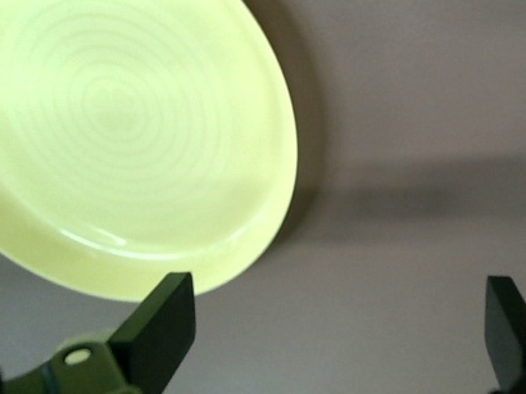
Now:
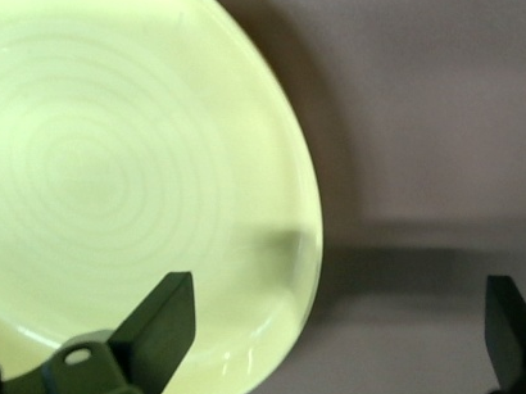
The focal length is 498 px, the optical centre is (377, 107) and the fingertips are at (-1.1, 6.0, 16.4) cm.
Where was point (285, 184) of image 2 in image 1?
[270, 122]
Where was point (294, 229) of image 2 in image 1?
[275, 158]
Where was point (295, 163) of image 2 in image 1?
[278, 107]
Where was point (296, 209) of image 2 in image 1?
[278, 143]
